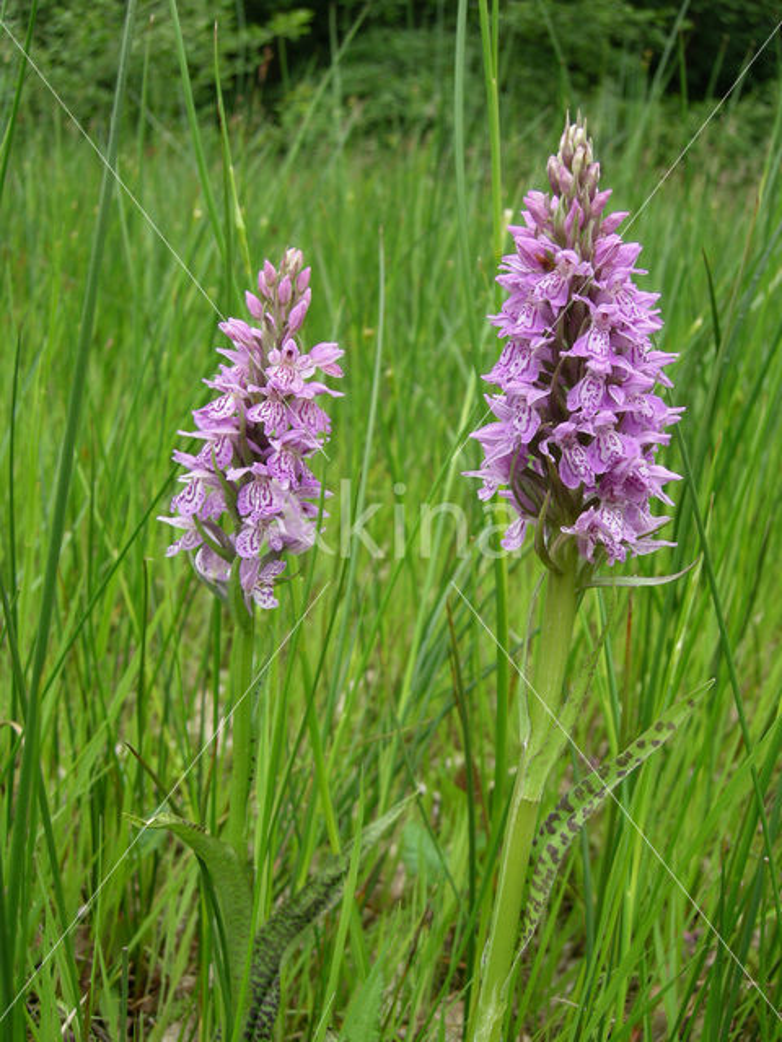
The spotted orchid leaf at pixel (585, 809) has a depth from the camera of 31.1 cm.
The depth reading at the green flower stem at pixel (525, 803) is 31.2 cm.
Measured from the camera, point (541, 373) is 32.4 cm away.
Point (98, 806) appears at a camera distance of 40.8 cm.
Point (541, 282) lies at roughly 31.7 cm from the camera.
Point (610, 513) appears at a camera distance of 31.6 cm.
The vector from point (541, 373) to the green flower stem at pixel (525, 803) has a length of 9.0 cm.
